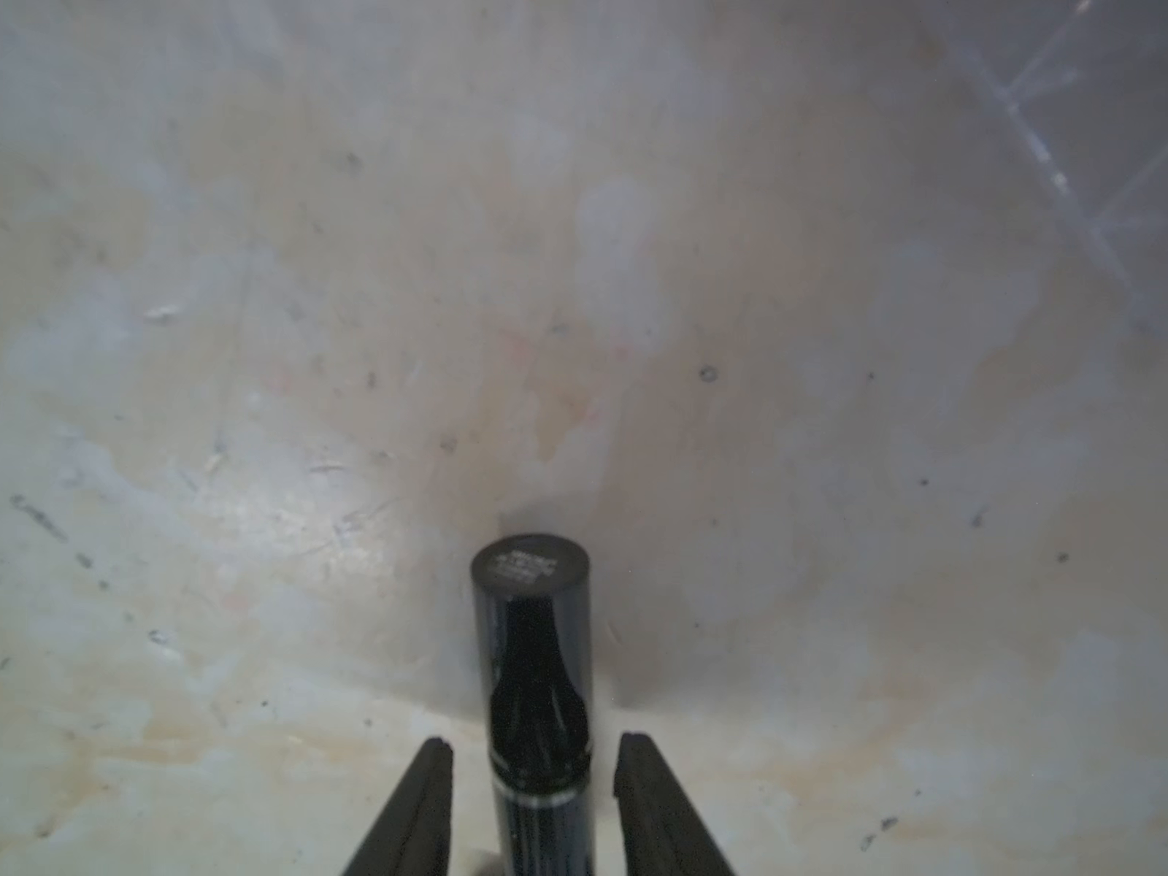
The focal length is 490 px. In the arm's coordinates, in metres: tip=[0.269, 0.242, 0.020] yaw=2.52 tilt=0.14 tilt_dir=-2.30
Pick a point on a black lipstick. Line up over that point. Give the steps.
Black lipstick: pixel (533, 667)
Spot straight below the gripper: (536, 748)
Gap right in the picture ≈ -0.001 m
Gap up in the picture ≈ 0.024 m
Picture right, in the arm's axes = (cos(yaw), sin(yaw)) = (cos(2.52), sin(2.52)) = (-0.813, 0.582)
Picture up, in the arm's axes = (-sin(yaw), cos(yaw)) = (-0.582, -0.813)
Move = gap right · picture right + gap up · picture up = -0.001 · (-0.813, 0.582) + 0.024 · (-0.582, -0.813) = (-0.013, -0.020) m
Target = tip + move = (0.269, 0.242) + (-0.013, -0.020) = (0.256, 0.222) m
Length of the move = √((-0.013)² + (-0.020)²) = 0.024 m
Lined up before the move (within 0.02 m)? 0.024 ≥ 0.02, so no
